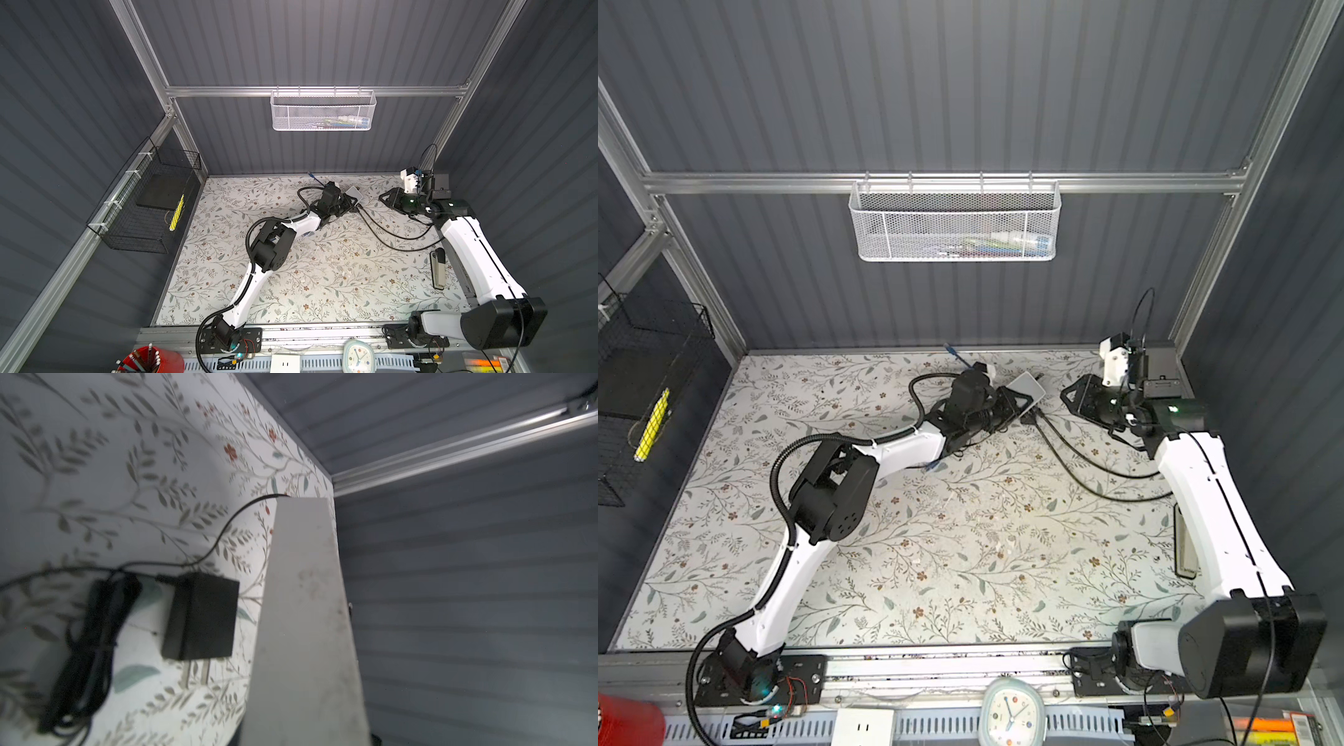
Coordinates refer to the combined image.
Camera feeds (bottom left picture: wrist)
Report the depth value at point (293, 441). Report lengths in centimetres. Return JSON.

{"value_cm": 32.6}

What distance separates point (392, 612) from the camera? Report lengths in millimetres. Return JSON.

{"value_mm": 481}

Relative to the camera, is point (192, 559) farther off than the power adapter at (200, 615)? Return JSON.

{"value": true}

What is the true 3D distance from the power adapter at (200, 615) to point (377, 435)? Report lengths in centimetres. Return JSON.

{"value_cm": 42.6}

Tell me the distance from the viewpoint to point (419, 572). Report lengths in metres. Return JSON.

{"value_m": 0.460}

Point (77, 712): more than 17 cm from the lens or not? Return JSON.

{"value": false}

